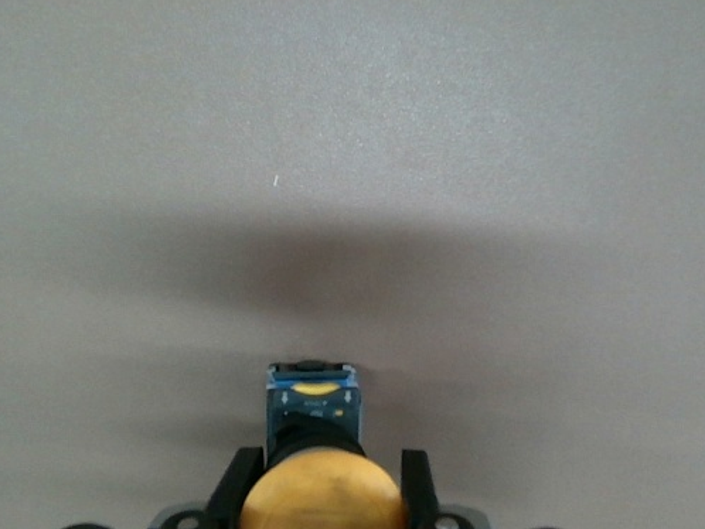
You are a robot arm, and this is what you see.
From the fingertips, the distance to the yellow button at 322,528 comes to 1.5 inches.
